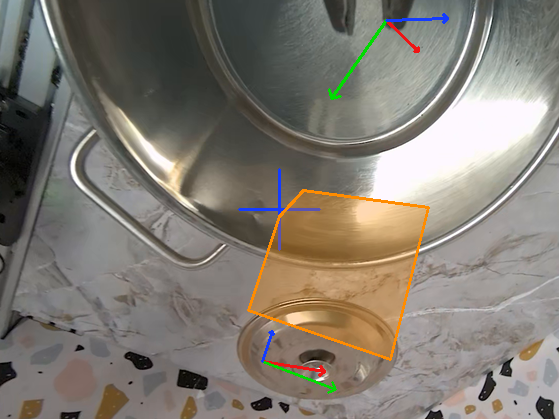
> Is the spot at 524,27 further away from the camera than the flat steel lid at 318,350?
no
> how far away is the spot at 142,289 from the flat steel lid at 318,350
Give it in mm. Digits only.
267
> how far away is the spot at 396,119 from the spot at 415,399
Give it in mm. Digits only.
541
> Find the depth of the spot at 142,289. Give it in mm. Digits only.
546
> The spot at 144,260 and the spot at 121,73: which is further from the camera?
spot at 144,260
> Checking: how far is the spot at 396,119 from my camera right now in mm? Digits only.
331
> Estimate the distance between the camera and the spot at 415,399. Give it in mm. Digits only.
623
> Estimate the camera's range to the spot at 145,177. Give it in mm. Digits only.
225
